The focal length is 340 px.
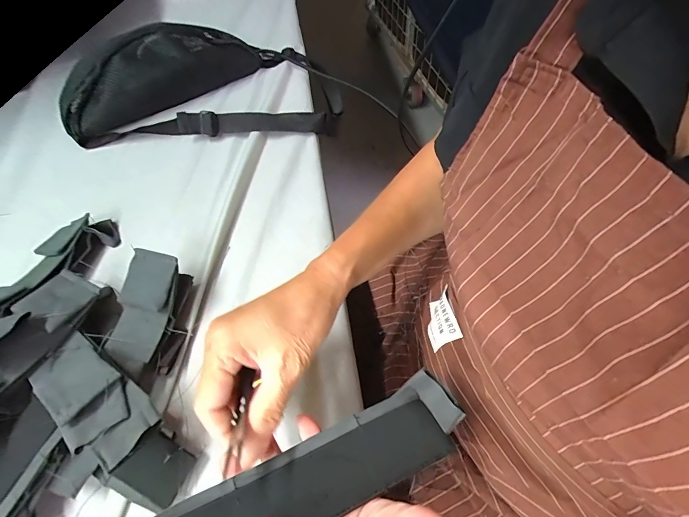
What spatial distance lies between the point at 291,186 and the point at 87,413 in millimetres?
292

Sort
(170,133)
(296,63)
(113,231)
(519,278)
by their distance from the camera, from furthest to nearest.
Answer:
(296,63) → (170,133) → (113,231) → (519,278)

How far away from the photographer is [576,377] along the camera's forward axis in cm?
16.6

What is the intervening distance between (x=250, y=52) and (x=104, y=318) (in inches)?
18.29

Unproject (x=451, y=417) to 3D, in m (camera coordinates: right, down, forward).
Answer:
(0.073, 0.109, 0.236)

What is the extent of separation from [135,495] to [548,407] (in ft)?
0.964

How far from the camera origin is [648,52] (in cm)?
13.9

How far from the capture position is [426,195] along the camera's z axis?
297 millimetres

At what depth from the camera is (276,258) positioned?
381 mm

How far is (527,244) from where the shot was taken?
19.5 centimetres

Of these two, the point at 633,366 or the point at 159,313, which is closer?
the point at 633,366

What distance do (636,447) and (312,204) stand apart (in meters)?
0.338

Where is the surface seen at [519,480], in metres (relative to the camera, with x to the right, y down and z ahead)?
(0.127, 0.161, 0.250)

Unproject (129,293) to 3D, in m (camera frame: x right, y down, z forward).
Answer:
(-0.197, 0.032, 0.315)

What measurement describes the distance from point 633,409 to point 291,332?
0.550ft

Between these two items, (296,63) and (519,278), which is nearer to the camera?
(519,278)

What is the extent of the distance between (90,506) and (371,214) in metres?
0.320

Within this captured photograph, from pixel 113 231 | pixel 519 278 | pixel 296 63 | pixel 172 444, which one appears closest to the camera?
pixel 519 278

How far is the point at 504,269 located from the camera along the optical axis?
0.206m

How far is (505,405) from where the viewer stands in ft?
0.835

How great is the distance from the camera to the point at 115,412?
9.79 inches

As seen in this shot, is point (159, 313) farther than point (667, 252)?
Yes

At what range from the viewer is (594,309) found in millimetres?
155
